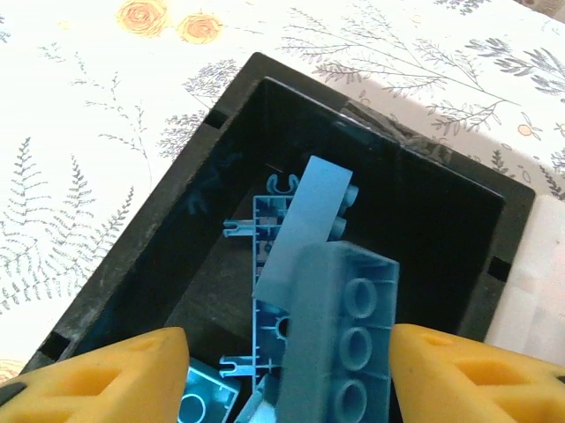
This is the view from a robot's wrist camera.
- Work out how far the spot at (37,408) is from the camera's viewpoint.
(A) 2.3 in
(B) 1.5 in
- A
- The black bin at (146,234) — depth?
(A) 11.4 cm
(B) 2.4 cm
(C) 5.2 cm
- A
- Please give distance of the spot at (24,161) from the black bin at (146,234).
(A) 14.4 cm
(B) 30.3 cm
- A
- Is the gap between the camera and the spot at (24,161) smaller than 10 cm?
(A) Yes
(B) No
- B
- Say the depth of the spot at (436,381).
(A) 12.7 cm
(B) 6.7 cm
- B
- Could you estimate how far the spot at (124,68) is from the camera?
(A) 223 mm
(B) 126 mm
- A
